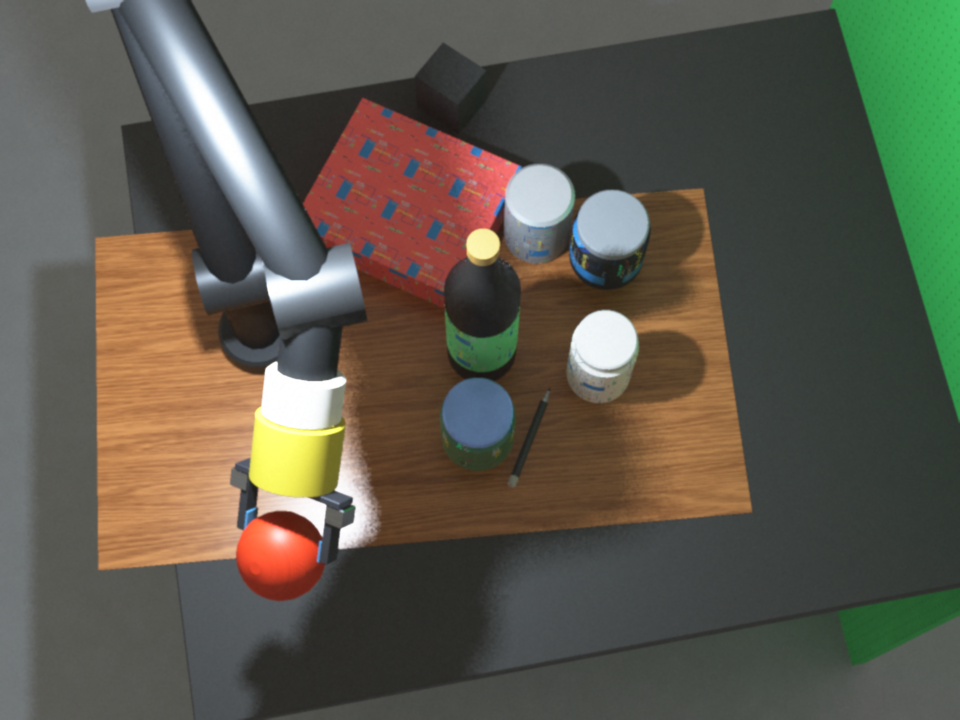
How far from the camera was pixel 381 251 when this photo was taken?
162.4 cm

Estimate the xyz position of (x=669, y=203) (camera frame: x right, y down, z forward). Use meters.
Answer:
(0.217, -0.179, 1.701)

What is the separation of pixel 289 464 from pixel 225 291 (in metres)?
0.270

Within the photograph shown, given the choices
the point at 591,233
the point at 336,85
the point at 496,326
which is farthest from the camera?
the point at 336,85

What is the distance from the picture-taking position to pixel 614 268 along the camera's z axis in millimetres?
1601

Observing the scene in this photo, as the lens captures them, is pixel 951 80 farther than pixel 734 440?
No

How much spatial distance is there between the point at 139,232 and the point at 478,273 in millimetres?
492

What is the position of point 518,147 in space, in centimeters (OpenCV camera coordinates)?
(4.5, -24.6, 172.4)

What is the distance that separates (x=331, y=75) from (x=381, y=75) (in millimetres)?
85

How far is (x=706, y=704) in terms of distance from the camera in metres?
2.195

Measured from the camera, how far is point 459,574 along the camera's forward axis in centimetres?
156.6

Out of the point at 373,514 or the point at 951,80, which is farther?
the point at 373,514

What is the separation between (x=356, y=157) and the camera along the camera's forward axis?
1.660 m

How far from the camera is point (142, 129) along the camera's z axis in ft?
5.676

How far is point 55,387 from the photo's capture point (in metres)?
2.347

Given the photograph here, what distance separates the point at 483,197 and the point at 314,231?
0.470m

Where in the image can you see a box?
(406,198)

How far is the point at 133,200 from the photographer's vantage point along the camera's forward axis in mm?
1701
